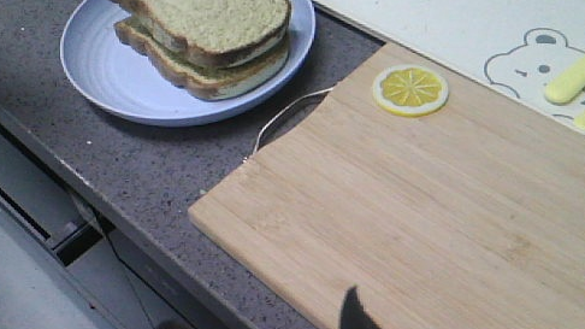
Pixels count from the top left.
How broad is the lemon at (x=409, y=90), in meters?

Around 0.06 m across.

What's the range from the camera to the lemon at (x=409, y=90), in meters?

It's 0.47 m away.

